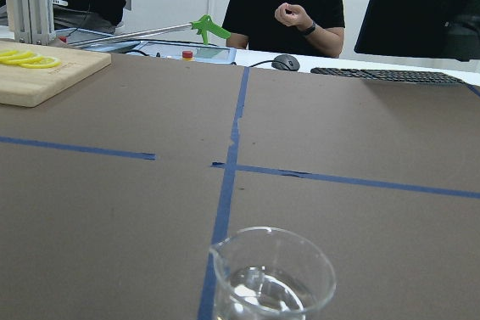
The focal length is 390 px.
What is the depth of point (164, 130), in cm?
43.2
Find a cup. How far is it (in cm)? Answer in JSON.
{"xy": [276, 278], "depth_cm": 19.0}
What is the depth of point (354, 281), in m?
0.242
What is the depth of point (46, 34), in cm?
72.1
